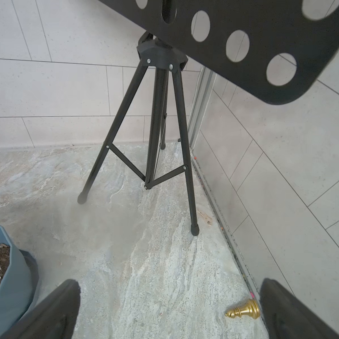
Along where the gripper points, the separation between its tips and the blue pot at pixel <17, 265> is eleven centimetres.
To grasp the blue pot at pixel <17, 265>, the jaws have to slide left.
